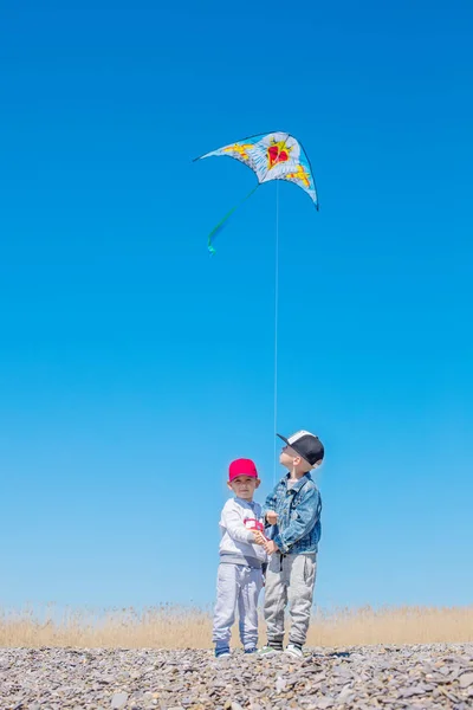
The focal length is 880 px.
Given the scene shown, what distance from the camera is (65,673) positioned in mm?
10195

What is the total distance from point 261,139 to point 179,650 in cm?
823

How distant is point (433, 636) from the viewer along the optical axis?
1638 centimetres

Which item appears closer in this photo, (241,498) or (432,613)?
(241,498)

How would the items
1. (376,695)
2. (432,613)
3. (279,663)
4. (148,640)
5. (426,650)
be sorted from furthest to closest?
(432,613) → (148,640) → (426,650) → (279,663) → (376,695)

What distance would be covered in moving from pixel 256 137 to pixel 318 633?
8.91 metres

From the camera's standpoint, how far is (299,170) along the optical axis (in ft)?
48.1

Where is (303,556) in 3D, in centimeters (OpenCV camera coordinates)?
(75, 225, 984)

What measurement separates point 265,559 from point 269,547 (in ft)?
2.09

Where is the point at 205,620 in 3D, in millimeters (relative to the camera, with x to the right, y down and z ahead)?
(-581, 4919, 16328)

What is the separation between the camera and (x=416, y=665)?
7836mm

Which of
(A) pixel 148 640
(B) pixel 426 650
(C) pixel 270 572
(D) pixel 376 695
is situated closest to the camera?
(D) pixel 376 695

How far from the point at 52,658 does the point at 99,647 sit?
8.92 ft

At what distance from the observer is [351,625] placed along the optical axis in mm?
16703

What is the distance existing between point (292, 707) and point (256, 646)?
3354mm

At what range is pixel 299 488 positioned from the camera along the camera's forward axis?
1013 centimetres

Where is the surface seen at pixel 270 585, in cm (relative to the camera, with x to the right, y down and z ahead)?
(38, 262, 1005)

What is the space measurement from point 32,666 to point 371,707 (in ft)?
19.2

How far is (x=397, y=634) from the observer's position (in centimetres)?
1630

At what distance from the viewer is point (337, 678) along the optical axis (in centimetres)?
766

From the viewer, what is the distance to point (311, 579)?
9828 mm

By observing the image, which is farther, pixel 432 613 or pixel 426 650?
pixel 432 613
